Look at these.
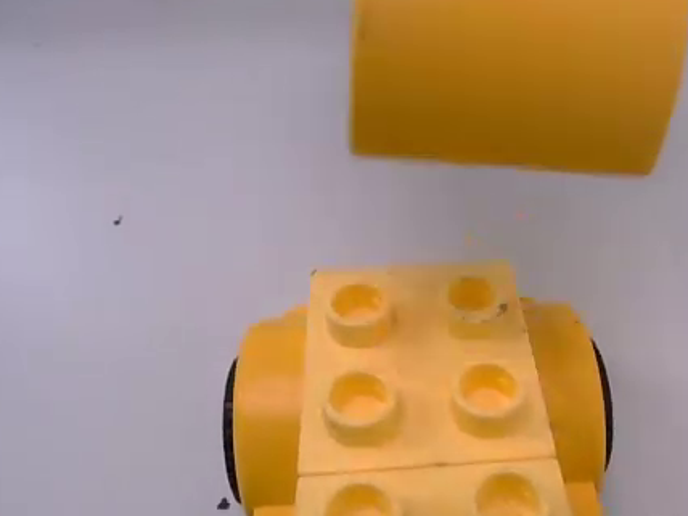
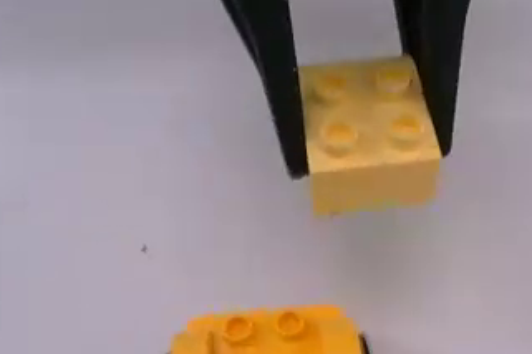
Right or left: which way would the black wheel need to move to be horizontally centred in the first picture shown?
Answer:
right
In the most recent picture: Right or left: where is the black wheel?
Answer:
right
